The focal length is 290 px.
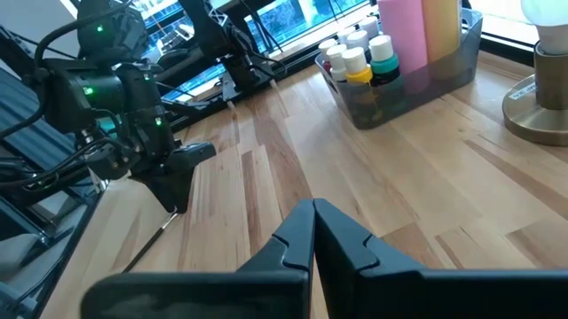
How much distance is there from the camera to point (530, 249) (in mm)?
217

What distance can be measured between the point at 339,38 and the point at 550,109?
0.859ft

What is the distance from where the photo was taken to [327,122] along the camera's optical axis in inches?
17.89

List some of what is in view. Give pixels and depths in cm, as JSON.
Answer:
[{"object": "grey tray", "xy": [417, 84], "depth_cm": 37.0}]

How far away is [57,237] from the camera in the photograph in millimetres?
2290

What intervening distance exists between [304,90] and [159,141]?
11.79 inches

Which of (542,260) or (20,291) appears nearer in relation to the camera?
(542,260)

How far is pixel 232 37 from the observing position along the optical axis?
1.923 feet

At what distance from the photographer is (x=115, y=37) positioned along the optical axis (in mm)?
335

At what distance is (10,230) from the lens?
2.13 m

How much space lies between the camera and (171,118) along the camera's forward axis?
696mm

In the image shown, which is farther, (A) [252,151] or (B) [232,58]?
(B) [232,58]

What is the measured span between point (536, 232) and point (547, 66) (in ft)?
0.48

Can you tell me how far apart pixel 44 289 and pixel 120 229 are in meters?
0.12

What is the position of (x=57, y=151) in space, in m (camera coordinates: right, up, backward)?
(-1.969, 0.060, -2.410)

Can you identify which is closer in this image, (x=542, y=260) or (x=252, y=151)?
(x=542, y=260)

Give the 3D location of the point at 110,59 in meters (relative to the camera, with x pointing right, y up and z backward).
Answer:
(-0.210, 0.117, -0.335)

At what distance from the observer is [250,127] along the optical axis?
54.7cm
